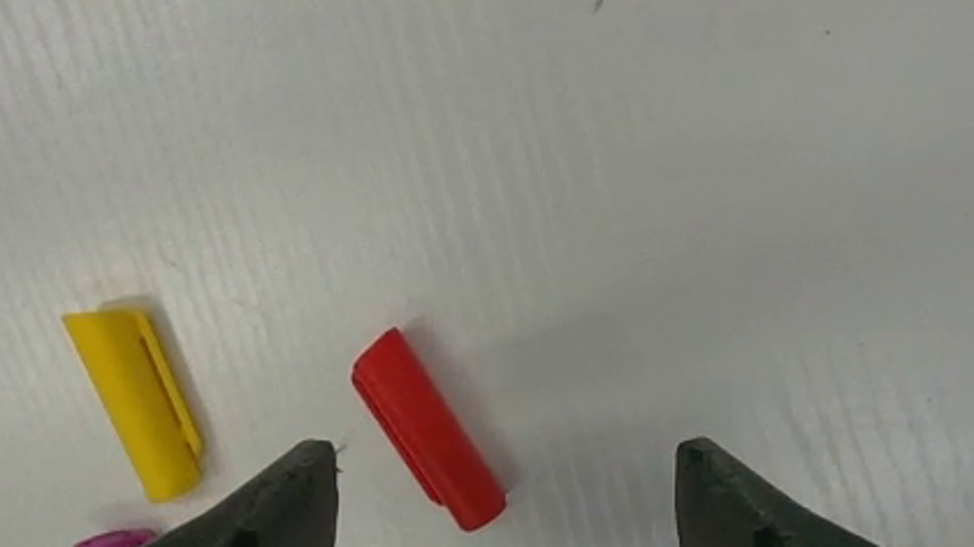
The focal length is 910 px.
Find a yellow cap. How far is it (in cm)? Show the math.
Location: (117, 344)
Endpoints: (102, 311), (186, 489)
Apparent size = √((186 − 102)² + (489 − 311)²) = 197 px
True size ≈ 3.9 cm
Distance = focal length × true size ÷ apparent size = 910 × 3.9 ÷ 197 = 18.0 cm
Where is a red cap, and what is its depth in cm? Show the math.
Location: (390, 378)
Endpoints: (369, 345), (483, 523)
Apparent size = √((483 − 369)² + (523 − 345)²) = 211 px
True size ≈ 4.1 cm
Distance = focal length × true size ÷ apparent size = 910 × 4.1 ÷ 211 = 17.7 cm
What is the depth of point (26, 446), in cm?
19.2
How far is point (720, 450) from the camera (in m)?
0.13
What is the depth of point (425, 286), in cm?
17.7
